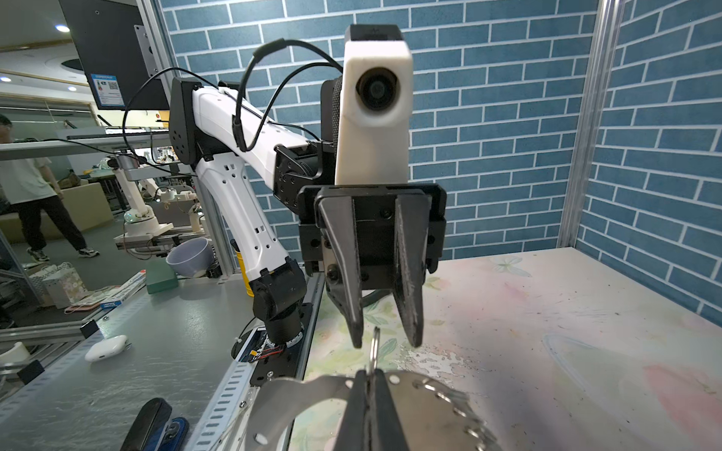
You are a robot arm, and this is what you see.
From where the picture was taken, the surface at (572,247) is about 71 cm away.
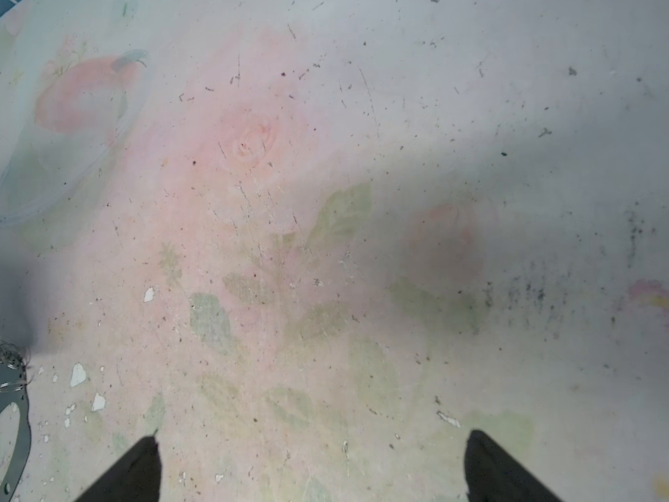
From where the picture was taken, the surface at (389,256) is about 20 cm away.
